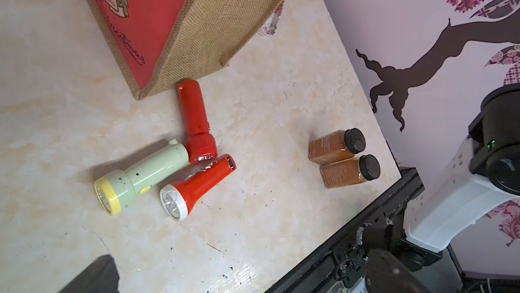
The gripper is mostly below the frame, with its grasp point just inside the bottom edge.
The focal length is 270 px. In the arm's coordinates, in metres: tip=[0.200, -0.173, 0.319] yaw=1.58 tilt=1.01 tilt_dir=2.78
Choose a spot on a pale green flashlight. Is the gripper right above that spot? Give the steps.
Pale green flashlight: at (142, 176)
Spot straight below the gripper: (114, 261)
Gap right in the picture ≈ 0.010 m
Gap up in the picture ≈ 0.091 m
Picture right, in the arm's axes = (cos(yaw), sin(yaw)) = (cos(1.58), sin(1.58)) = (-0.009, 1.000)
Picture up, in the arm's axes = (-sin(yaw), cos(yaw)) = (-1.000, -0.009)
Move = gap right × picture right + gap up × picture up = 0.010 × (-0.009, 1.000) + 0.091 × (-1.000, -0.009) = (-0.091, 0.009) m
Target = tip + move = (0.200, -0.173) + (-0.091, 0.009) = (0.109, -0.164) m
Distance to move = √((-0.091)² + 0.009²) = 0.091 m
Lined up (within 0.02 m)? 0.091 ≥ 0.02, so no
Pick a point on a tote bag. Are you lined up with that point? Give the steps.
Tote bag: at (184, 9)
Spot straight below the gripper: (114, 261)
Gap right in the picture ≈ 0.000 m
Gap up in the picture ≈ 0.212 m
Picture right, in the arm's axes = (cos(yaw), sin(yaw)) = (cos(1.58), sin(1.58)) = (-0.009, 1.000)
Picture up, in the arm's axes = (-sin(yaw), cos(yaw)) = (-1.000, -0.009)
Move = gap right × picture right + gap up × picture up = 0.000 × (-0.009, 1.000) + 0.212 × (-1.000, -0.009) = (-0.212, -0.002) m
Target = tip + move = (0.200, -0.173) + (-0.212, -0.002) = (-0.012, -0.175) m
Distance to move = √((-0.212)² + (-0.002)²) = 0.212 m
Lined up (within 0.02 m)? 0.212 ≥ 0.02, so no
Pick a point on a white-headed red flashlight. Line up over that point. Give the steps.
White-headed red flashlight: at (197, 185)
Spot straight below the gripper: (114, 261)
Gap right in the picture ≈ 0.084 m
Gap up in the picture ≈ 0.088 m
Picture right, in the arm's axes = (cos(yaw), sin(yaw)) = (cos(1.58), sin(1.58)) = (-0.009, 1.000)
Picture up, in the arm's axes = (-sin(yaw), cos(yaw)) = (-1.000, -0.009)
Move = gap right × picture right + gap up × picture up = 0.084 × (-0.009, 1.000) + 0.088 × (-1.000, -0.009) = (-0.089, 0.083) m
Target = tip + move = (0.200, -0.173) + (-0.089, 0.083) = (0.111, -0.090) m
Distance to move = √((-0.089)² + 0.083²) = 0.122 m
Lined up before moving (within 0.02 m)? 0.122 ≥ 0.02, so no
